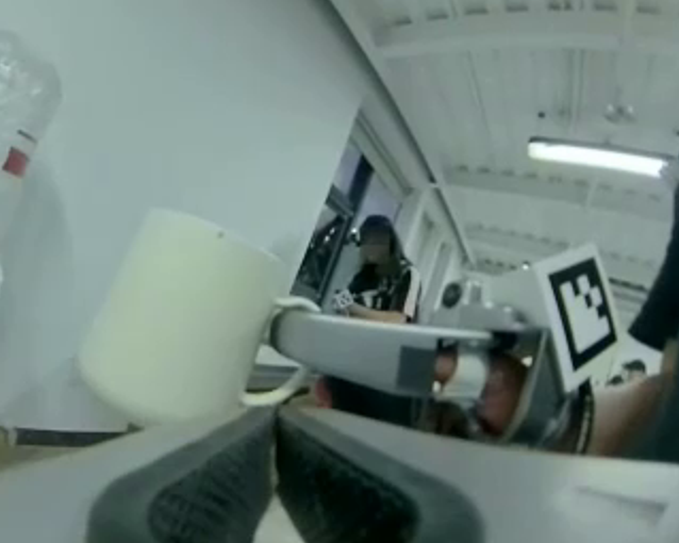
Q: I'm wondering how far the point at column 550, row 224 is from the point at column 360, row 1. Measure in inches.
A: 139.9
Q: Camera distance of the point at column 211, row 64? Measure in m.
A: 1.139
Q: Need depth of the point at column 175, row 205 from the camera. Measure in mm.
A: 1172
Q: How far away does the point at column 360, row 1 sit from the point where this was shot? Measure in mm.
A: 1660
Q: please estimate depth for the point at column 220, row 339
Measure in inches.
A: 5.3
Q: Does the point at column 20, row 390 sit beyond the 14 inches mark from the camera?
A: Yes.
